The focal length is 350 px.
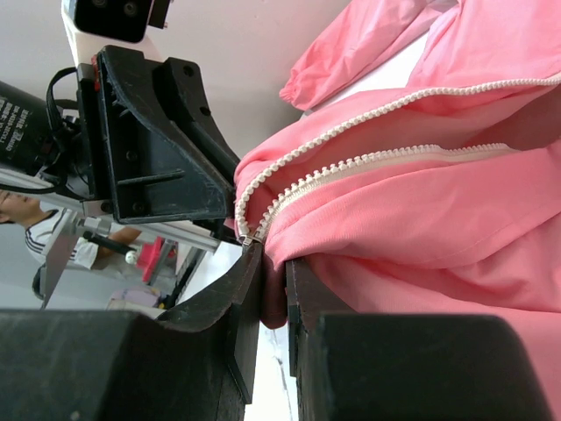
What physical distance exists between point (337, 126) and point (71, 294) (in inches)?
103.99

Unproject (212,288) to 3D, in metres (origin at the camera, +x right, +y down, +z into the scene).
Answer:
(-0.021, 0.022, 0.094)

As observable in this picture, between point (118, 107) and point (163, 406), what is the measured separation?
192 mm

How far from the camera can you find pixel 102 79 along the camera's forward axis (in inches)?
7.60

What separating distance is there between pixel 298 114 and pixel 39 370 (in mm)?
764

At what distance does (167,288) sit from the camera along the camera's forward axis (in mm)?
1314

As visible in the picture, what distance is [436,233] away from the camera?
0.470 ft

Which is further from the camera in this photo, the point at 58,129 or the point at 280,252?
the point at 58,129

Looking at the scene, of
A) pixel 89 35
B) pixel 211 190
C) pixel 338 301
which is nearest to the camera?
pixel 338 301

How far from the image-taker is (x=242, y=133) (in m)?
0.764

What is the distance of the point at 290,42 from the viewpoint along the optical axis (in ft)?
2.218

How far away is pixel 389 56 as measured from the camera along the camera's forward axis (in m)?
0.492

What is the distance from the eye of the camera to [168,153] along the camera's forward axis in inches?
7.18

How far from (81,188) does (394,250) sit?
0.786 ft

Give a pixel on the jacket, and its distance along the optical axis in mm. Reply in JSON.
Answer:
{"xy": [421, 228], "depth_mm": 141}

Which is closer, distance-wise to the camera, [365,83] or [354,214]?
[354,214]

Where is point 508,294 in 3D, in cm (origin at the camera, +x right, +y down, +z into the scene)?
(10.8, 4.2, 16.7)

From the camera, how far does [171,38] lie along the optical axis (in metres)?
0.633
